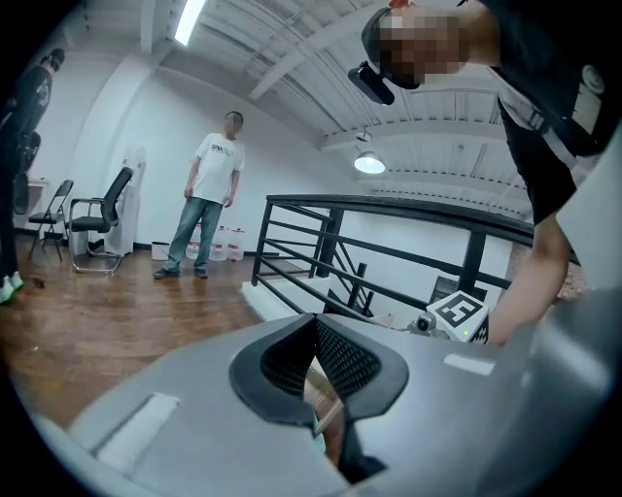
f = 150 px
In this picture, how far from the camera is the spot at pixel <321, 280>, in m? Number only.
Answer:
2.058
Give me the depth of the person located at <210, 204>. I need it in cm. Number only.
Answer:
121.4
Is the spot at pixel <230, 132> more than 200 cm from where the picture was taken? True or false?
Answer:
false
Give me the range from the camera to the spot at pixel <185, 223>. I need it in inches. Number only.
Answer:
43.1
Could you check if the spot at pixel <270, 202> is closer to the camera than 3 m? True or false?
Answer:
true
